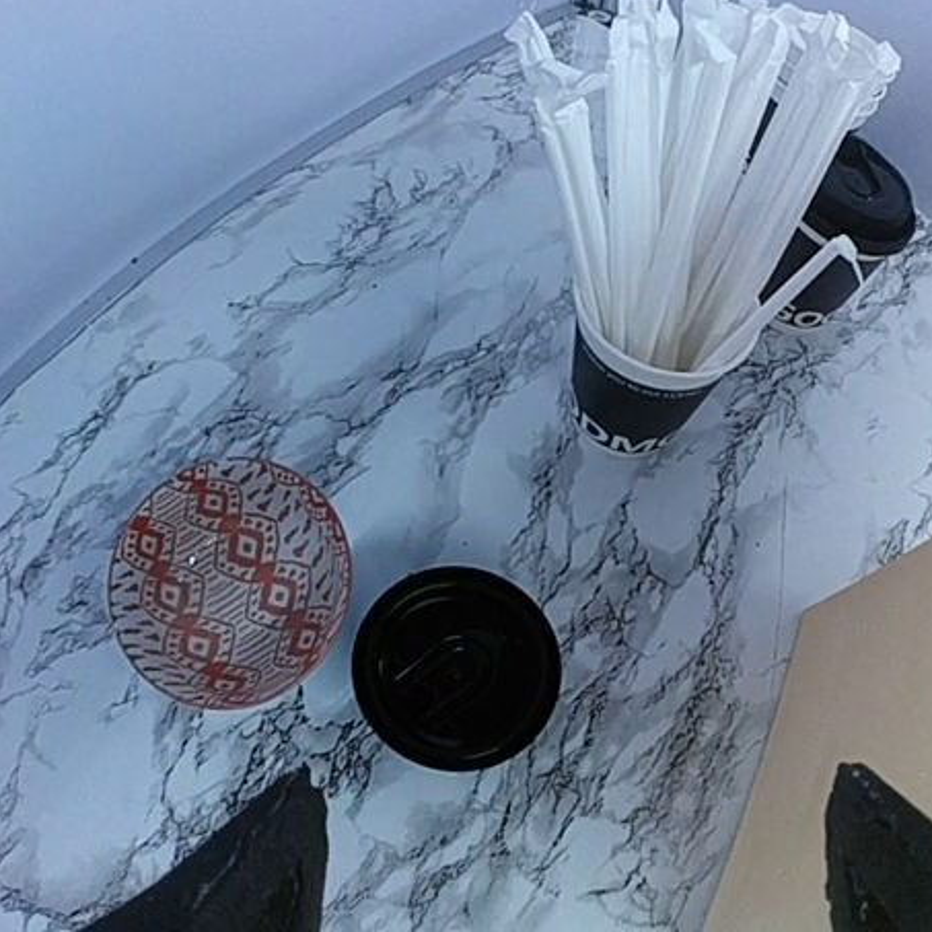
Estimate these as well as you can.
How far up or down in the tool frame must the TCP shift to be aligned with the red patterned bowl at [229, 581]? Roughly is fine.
11 centimetres down

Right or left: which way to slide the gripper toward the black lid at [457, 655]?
left

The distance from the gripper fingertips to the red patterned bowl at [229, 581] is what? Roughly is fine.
about 28 centimetres

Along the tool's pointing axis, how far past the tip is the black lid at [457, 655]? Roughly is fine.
about 17 centimetres

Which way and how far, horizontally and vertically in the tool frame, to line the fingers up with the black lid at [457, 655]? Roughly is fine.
5 centimetres left / 12 centimetres down

